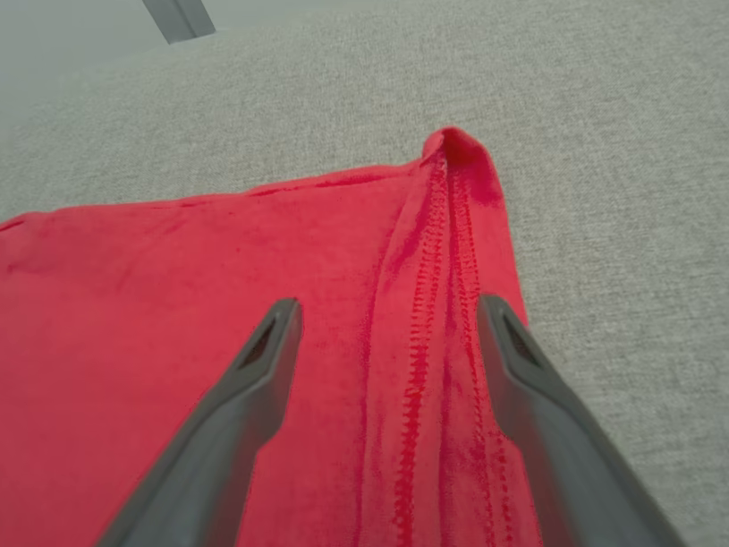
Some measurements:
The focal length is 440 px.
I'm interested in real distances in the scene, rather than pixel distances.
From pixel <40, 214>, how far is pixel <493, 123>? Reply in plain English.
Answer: Measured in 3D, the distance from pixel <40, 214> to pixel <493, 123> is 19.6 cm.
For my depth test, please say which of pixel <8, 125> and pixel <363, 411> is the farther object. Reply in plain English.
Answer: Between pixel <363, 411> and pixel <8, 125>, the one that lies farther from the camera is pixel <8, 125>.
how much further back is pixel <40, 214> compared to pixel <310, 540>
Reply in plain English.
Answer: In this image, pixel <40, 214> is behind pixel <310, 540> by roughly 8.4 cm.
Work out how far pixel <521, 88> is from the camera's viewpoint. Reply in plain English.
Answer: Relative to the camera, pixel <521, 88> sits at a depth of 18.3 cm.
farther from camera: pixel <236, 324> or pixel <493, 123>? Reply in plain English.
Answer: Given pixel <236, 324> and pixel <493, 123>, the farther one from the lens is pixel <493, 123>.
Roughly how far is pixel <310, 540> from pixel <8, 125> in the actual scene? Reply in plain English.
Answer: As the crow flies, pixel <310, 540> to pixel <8, 125> is 30.8 cm.
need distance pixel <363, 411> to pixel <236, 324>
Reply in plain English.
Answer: The vector from pixel <363, 411> to pixel <236, 324> has a length of 5.3 cm.
